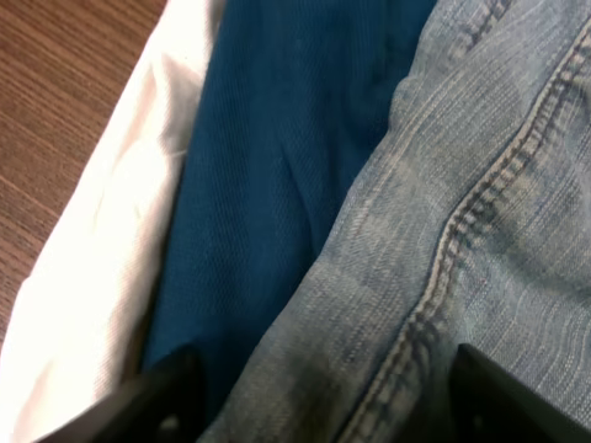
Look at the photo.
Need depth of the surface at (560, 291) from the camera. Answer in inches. 3.5 in
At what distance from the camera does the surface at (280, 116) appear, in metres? 0.108 m
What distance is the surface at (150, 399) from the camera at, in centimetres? 7.2 cm
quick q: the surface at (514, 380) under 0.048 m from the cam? no
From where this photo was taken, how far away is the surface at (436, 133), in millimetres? 99 mm
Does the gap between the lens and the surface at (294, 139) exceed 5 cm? yes
